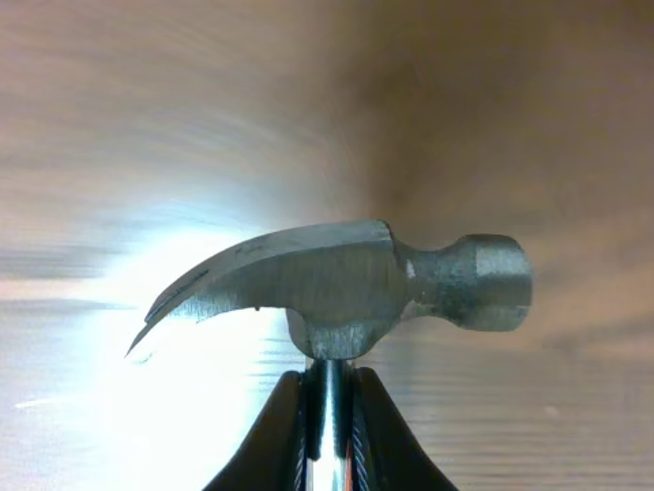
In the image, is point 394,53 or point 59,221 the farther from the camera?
point 59,221

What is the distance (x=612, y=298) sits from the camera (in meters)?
0.143

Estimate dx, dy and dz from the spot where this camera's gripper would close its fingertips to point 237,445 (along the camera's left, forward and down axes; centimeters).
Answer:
(3.3, 7.6, 4.3)

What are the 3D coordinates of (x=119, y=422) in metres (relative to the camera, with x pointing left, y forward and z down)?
(0.081, 0.171, 0.069)

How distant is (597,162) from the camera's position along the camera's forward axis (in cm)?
13.0

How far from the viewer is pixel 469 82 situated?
12.6 cm

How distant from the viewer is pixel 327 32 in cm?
12.3

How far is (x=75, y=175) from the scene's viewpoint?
0.461ft

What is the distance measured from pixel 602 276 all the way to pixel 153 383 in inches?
6.31

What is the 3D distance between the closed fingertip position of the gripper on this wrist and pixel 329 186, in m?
0.068

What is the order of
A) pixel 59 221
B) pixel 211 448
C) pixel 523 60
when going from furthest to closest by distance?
1. pixel 211 448
2. pixel 59 221
3. pixel 523 60

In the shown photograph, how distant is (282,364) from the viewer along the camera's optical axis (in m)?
0.158

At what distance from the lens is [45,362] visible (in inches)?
6.45

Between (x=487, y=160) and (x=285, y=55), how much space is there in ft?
0.218

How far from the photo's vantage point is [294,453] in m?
0.072

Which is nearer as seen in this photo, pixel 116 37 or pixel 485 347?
pixel 116 37

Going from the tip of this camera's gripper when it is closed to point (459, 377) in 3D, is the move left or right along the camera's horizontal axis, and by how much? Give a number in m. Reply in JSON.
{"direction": "right", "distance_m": 0.048}

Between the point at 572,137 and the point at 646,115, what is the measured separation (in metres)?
0.020

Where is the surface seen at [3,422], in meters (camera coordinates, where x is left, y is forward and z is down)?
(0.130, 0.174, 0.071)

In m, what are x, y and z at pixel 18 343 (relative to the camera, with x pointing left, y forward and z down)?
(0.115, 0.162, 0.036)

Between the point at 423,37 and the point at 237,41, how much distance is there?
5.2 cm

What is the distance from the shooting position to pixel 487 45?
0.122m

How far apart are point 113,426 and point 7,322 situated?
5.6 centimetres

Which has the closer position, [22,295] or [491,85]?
[491,85]

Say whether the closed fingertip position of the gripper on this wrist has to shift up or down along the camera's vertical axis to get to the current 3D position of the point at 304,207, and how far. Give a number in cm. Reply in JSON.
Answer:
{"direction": "up", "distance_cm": 4.6}

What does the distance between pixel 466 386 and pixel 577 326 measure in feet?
0.137

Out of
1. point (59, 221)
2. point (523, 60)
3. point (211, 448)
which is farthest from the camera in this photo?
point (211, 448)
